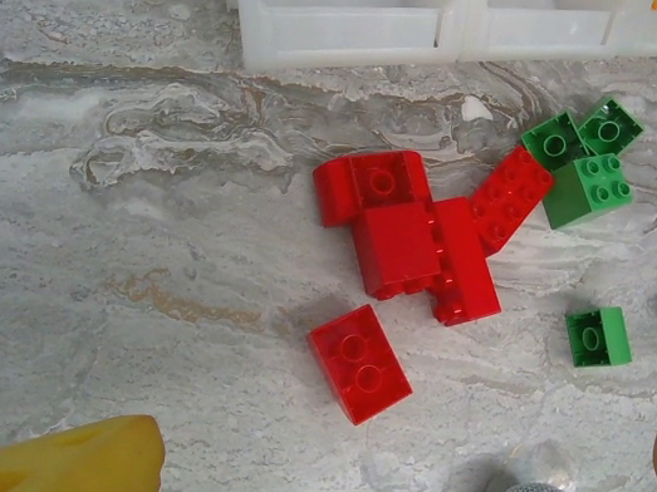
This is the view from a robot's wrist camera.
Prompt: Would the red lego at pixel (520, 181) have to move rightward in the picture to reach its centre?
Response: no

Prompt: If a rail moved the gripper sideways until it reached the red lego at pixel (520, 181), would it carry the gripper right or left in the camera image?
Response: right

